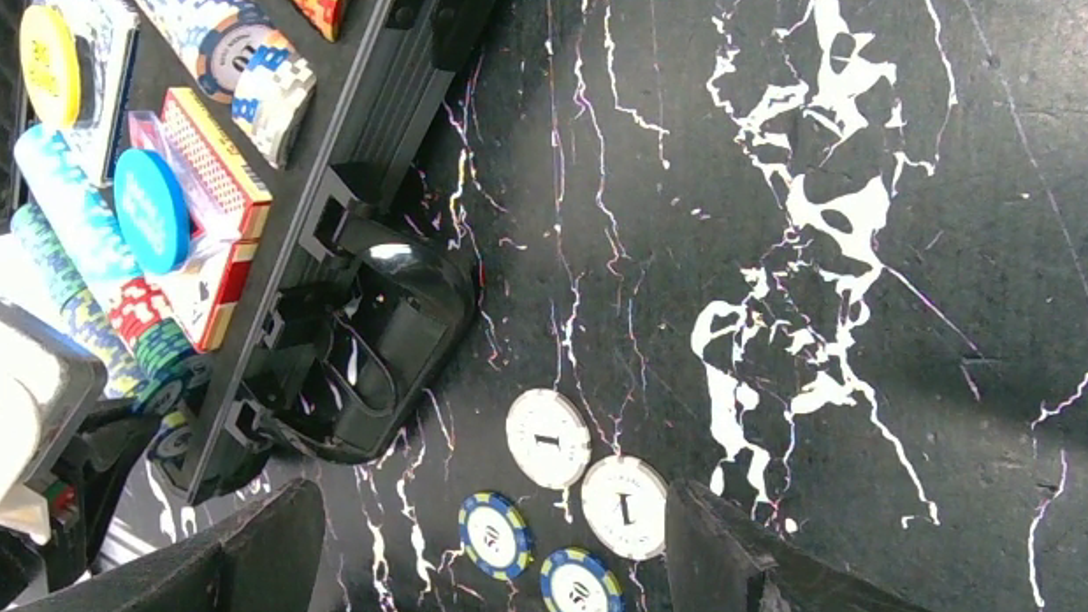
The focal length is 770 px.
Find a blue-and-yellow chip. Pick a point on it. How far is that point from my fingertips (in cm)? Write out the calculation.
Where the fingertips would meet: at (488, 497), depth ≈ 14.9 cm
Blue-and-yellow chip: at (493, 526), depth ≈ 33.1 cm
Forward = object depth - fingertip depth = 33.1 - 14.9 = 18.2 cm
Right of the fingertips ≈ -0.8 cm
Down from the fingertips ≈ 3.4 cm
Distance = sqrt(forward^2 + right^2 + down^2) = sqrt(18.2^2 + (-0.8)^2 + 3.4^2) = 18.5 cm
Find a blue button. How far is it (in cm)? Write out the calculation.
Location: (146, 187)
Edges: (138, 150), (166, 273)
Size in pixels = sqrt((166 - 138)^2 + (273 - 150)^2) = 126 px
Physical size ≈ 4.8 cm
Distance from the camera = focal length * physical size / size in pixels = 770 * 4.8 / 126 = 29.3 cm
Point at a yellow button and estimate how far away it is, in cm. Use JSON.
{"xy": [48, 46], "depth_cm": 32.7}
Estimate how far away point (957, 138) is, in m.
0.185
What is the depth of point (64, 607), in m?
0.084
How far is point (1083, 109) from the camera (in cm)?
16.9
